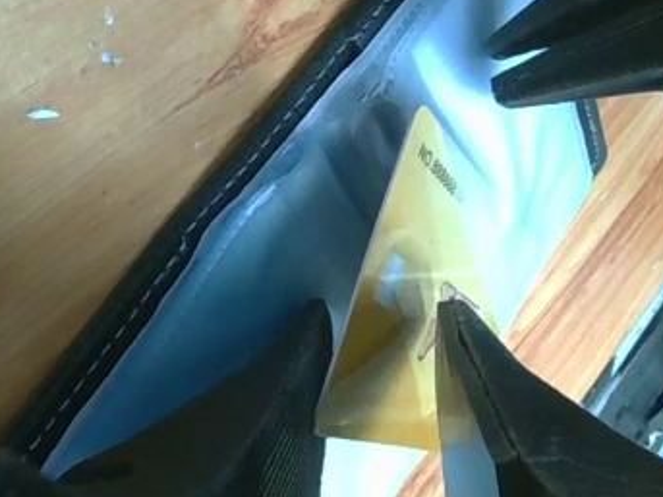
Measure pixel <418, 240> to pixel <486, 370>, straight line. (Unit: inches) 1.6 inches.
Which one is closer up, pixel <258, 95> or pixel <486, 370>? Pixel <486, 370>.
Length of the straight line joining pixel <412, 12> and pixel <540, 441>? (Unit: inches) 3.3 inches.
